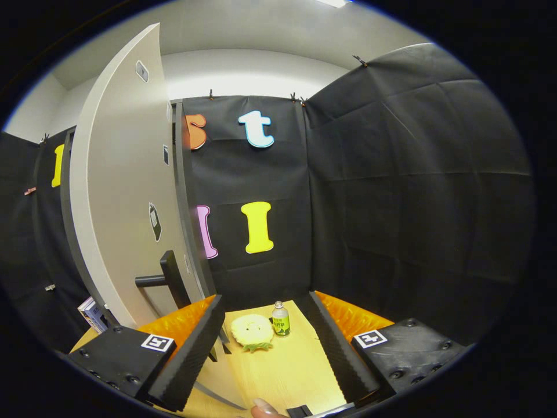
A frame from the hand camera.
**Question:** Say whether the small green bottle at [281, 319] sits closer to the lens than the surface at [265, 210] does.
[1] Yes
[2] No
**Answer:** [1]

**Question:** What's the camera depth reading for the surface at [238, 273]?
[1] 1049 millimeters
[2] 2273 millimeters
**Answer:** [1]

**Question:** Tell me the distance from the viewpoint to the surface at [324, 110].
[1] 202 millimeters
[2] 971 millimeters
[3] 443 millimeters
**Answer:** [2]

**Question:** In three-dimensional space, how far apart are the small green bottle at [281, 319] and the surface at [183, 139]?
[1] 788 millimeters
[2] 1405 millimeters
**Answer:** [1]

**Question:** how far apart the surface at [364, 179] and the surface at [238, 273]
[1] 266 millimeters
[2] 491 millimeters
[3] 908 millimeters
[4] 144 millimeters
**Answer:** [3]

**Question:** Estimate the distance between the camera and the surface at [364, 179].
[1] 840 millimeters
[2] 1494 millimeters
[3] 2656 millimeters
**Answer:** [1]

